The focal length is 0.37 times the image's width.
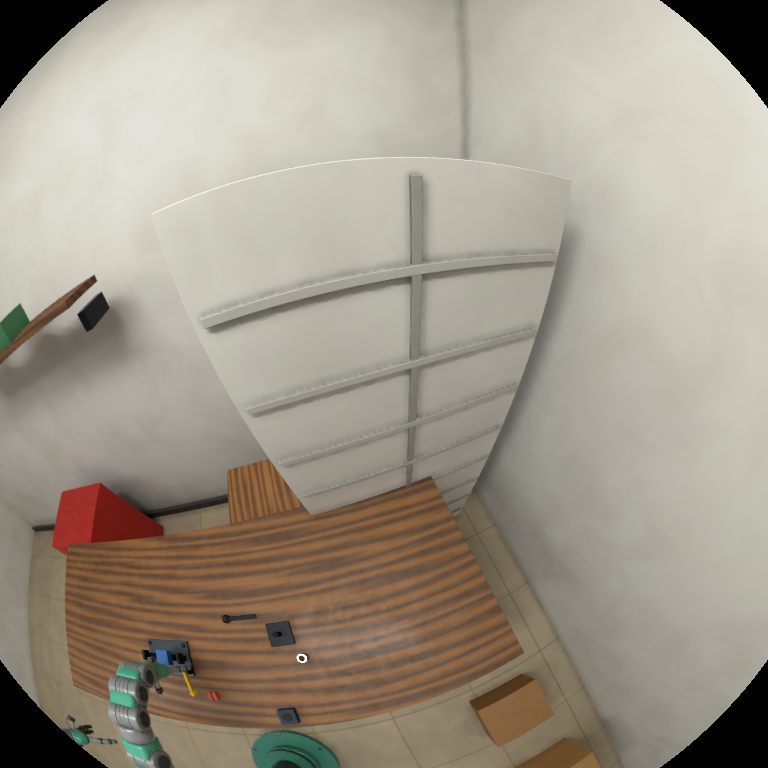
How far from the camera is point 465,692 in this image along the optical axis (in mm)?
884

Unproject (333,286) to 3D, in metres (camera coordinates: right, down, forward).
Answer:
(-0.082, -0.159, 0.441)

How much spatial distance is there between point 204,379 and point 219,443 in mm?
520

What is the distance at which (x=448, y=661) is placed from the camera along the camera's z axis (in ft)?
1.91

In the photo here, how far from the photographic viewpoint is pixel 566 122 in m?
0.46

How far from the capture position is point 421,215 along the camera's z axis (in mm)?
405

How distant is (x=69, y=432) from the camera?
1.00 m

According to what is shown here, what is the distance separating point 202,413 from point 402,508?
1180mm

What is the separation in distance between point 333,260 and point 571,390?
906 millimetres

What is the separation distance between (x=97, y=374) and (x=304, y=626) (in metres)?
1.50

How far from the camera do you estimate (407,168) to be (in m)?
0.35

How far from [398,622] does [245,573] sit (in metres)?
0.58

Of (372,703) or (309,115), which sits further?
(309,115)

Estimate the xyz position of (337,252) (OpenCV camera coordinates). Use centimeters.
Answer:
(-7.3, -20.8, 41.4)

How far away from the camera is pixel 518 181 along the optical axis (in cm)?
40.8

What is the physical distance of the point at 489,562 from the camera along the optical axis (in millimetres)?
1493

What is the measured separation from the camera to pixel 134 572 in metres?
0.71

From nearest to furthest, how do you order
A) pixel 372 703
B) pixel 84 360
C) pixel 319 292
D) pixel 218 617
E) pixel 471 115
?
pixel 319 292 → pixel 372 703 → pixel 218 617 → pixel 471 115 → pixel 84 360

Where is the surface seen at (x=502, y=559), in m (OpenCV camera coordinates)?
(0.768, 1.137, 1.494)

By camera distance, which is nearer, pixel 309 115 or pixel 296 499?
pixel 309 115

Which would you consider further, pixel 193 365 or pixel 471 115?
pixel 193 365

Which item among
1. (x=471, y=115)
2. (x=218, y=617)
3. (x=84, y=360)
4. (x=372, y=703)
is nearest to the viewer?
(x=372, y=703)

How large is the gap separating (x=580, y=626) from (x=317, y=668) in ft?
4.42
